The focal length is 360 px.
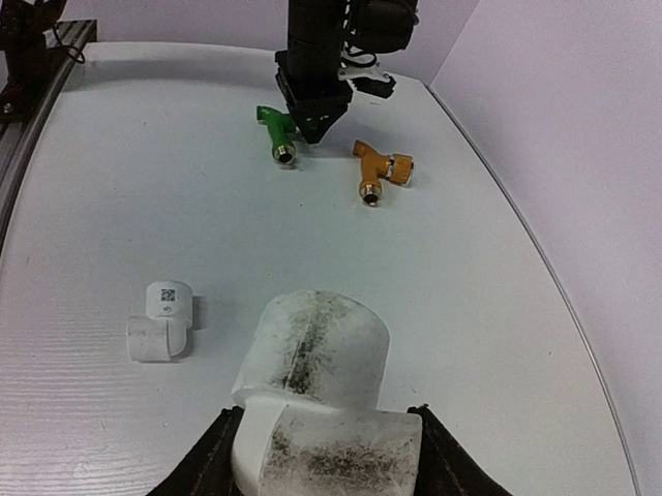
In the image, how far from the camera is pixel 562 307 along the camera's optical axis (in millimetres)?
449

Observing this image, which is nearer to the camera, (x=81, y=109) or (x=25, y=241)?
(x=25, y=241)

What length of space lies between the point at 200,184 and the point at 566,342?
1.692 ft

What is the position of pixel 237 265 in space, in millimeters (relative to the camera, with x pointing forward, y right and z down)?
(323, -79, 16)

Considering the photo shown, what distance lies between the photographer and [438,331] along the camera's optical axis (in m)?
0.353

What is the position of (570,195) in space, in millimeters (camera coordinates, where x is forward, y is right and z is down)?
(489, 409, -87)

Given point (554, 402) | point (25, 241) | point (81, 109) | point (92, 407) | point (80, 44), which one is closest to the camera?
point (92, 407)

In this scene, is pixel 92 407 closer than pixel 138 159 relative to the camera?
Yes

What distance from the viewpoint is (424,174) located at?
0.509m

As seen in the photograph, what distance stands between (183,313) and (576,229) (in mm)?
574

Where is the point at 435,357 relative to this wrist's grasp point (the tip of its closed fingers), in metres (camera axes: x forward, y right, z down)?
(0.240, 0.110, 0.058)

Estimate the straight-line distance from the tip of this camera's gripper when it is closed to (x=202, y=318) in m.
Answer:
0.215

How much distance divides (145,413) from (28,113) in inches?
15.80

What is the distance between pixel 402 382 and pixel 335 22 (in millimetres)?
343

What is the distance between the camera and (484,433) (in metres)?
0.298

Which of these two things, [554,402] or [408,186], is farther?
[408,186]

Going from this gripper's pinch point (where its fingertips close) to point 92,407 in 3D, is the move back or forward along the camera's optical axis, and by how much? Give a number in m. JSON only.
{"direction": "forward", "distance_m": 0.116}

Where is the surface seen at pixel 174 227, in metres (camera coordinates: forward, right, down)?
(0.323, -0.144, -0.020)

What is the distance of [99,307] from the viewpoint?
255mm

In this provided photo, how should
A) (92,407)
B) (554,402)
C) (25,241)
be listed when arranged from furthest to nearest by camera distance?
1. (554,402)
2. (25,241)
3. (92,407)

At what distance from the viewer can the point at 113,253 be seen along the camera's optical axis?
0.286 m

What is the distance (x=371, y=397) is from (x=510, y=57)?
28.64 inches

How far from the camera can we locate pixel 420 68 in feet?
2.450

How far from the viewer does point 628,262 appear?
397 mm

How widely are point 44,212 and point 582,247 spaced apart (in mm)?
725

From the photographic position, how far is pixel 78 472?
0.178 m

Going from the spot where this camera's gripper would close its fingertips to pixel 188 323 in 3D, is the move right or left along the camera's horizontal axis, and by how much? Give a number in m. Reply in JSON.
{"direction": "left", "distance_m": 0.106}
